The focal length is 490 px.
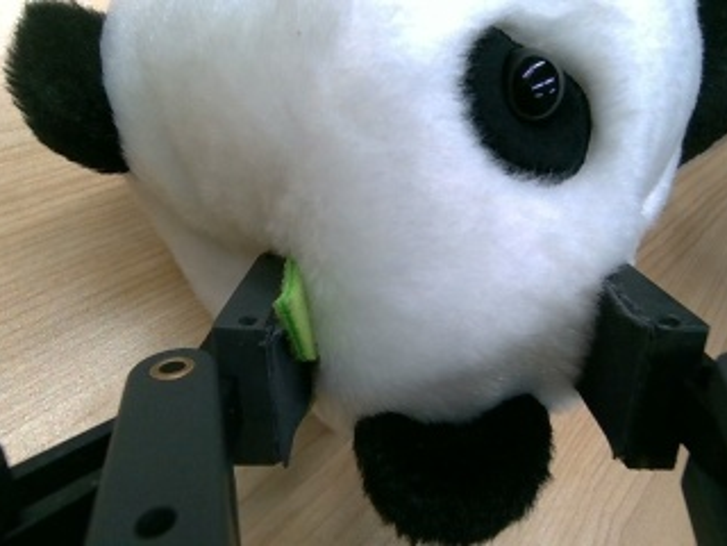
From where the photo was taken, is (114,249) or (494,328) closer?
(494,328)

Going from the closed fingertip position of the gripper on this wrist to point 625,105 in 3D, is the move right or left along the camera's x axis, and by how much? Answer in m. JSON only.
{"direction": "right", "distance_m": 0.029}

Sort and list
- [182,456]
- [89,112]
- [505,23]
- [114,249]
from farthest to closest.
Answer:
[114,249], [89,112], [505,23], [182,456]

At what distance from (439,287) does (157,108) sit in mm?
66

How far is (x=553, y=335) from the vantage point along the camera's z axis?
0.078 metres

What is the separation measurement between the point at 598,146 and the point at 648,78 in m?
0.013

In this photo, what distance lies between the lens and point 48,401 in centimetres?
11.5

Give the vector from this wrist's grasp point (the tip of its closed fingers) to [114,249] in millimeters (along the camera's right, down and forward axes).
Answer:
(-82, -13, 24)

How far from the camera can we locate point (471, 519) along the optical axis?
0.264ft

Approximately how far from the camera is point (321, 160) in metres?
0.083

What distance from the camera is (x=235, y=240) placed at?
9.7 cm

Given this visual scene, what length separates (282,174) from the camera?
8.8 centimetres

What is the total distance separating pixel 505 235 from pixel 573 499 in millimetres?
102

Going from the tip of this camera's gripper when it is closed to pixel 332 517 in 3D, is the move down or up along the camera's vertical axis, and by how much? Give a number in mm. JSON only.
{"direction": "down", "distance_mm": 54}

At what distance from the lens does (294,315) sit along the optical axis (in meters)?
0.077

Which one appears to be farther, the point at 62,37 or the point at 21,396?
the point at 21,396

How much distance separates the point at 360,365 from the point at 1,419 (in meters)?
0.087

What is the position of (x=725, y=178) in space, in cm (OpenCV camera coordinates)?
(18.9, -4.9, 24.7)

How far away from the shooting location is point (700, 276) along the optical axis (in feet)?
0.673

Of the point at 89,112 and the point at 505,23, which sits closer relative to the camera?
the point at 505,23

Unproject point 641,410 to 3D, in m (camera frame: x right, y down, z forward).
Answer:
(0.041, 0.020, 0.071)

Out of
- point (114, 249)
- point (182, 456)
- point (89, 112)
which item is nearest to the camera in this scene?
point (182, 456)

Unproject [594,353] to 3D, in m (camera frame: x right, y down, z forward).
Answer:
(0.039, 0.014, 0.082)

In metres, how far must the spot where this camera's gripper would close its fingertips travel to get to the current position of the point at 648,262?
0.135

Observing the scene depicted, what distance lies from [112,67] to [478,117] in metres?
0.075

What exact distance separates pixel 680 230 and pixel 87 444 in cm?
23.6

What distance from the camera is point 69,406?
11.6 centimetres
